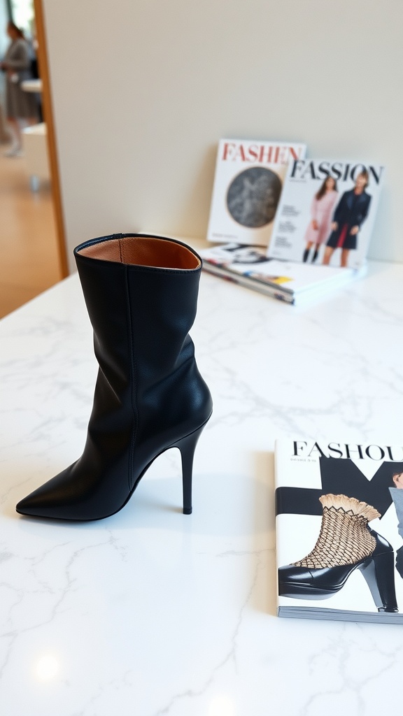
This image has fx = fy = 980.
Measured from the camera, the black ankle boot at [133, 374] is 102 centimeters away.
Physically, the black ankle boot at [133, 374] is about 30 centimeters in length.
